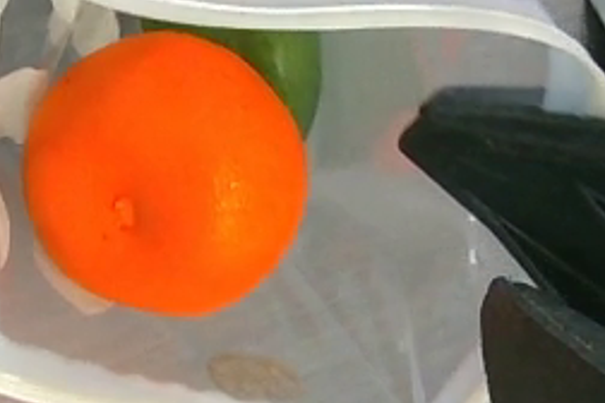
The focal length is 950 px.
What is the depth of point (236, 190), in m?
0.233
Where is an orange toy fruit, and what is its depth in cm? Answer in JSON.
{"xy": [164, 157], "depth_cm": 23.3}
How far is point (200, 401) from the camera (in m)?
0.224
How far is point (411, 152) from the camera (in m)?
0.198
